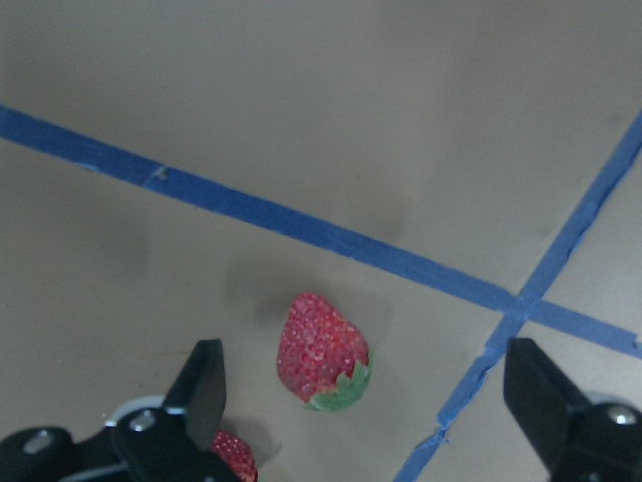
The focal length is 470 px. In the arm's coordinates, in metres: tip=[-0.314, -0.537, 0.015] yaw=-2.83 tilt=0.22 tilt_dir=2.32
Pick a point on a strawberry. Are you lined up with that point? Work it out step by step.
Strawberry: pixel (322, 360)
Where the gripper would land: (362, 353)
Offset right in the picture ≈ -0.015 m
Offset up in the picture ≈ 0.006 m
Picture right, in the arm's axes = (cos(yaw), sin(yaw)) = (cos(-2.83), sin(-2.83)) = (-0.952, -0.307)
Picture up, in the arm's axes = (-sin(yaw), cos(yaw)) = (0.307, -0.952)
Move = offset right × picture right + offset up × picture up = -0.015 × (-0.952, -0.307) + 0.006 × (0.307, -0.952) = (0.016, -0.001) m
New position = tip + move = (-0.314, -0.537) + (0.016, -0.001) = (-0.298, -0.538) m
Length of the move = √(0.016² + (-0.001)²) = 0.016 m
Lined up (within 0.02 m)? 0.016 < 0.02, so yes
